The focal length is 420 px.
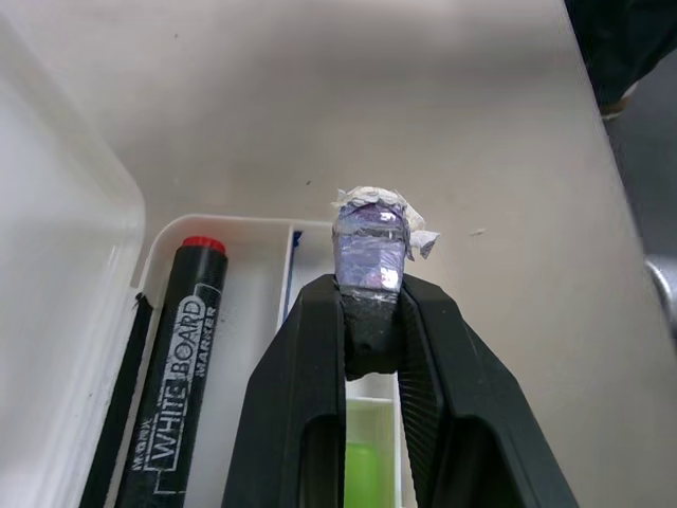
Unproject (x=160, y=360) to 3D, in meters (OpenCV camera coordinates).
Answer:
(-0.058, 0.034, 0.133)

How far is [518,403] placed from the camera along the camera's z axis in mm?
63

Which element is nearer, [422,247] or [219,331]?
[422,247]

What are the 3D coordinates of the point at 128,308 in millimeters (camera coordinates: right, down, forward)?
(-78, 20, 153)

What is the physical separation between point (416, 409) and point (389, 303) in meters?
0.02

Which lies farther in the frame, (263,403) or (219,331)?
(219,331)

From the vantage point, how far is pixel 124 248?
161 mm

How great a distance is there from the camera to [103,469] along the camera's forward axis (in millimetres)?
126

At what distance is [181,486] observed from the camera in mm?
124

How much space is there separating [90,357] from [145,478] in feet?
0.16

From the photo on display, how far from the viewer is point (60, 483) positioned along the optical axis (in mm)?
123

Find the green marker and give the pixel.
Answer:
(360, 470)

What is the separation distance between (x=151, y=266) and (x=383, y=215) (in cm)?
9.8

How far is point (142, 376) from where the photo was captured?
0.14m

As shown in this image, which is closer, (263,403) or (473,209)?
(263,403)

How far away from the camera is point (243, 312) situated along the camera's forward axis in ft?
0.51

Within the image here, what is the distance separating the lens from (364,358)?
0.08 meters
